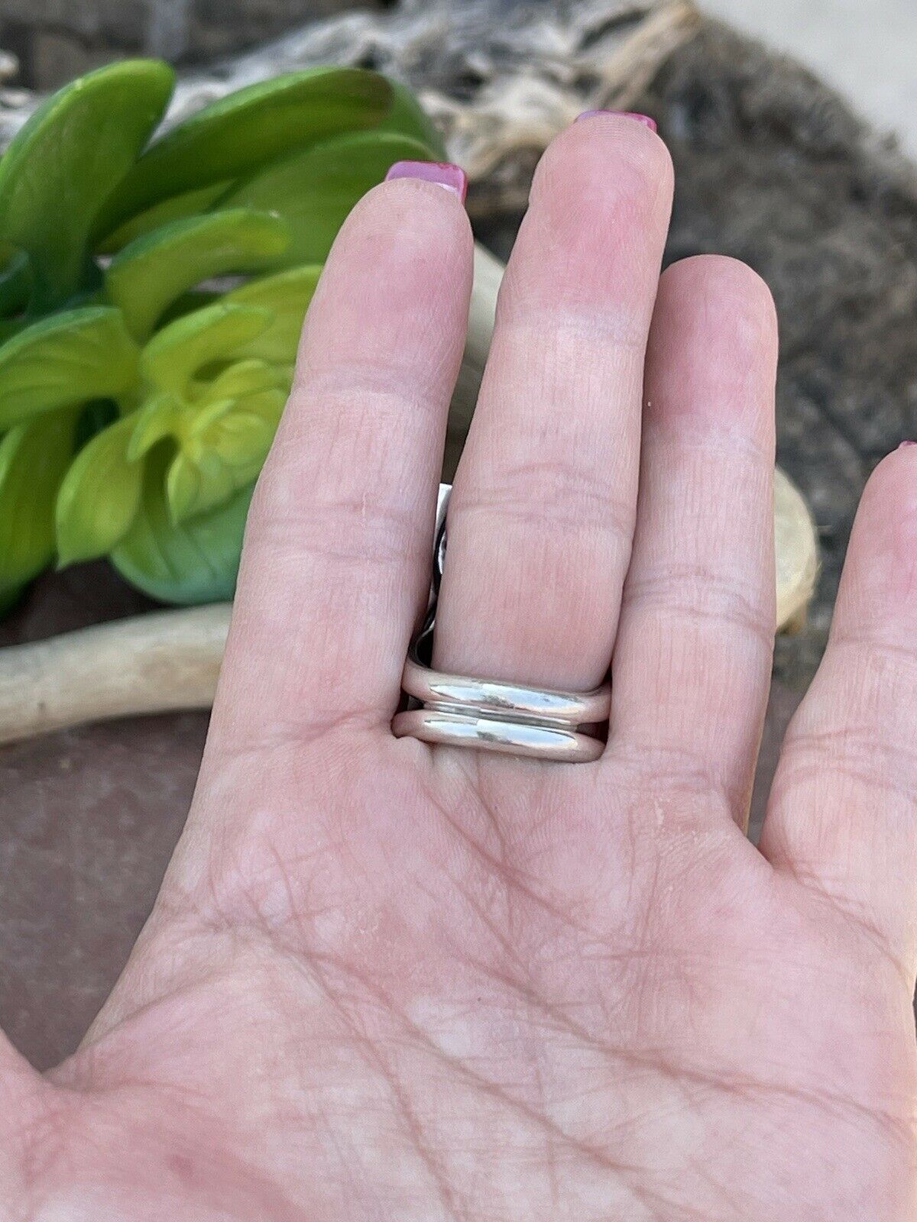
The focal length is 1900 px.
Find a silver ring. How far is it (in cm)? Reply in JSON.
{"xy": [494, 699], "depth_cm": 20.7}
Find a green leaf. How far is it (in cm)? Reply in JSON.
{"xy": [250, 134], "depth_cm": 24.9}
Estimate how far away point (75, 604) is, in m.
0.289
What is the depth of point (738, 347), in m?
0.222
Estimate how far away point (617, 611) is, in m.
0.216
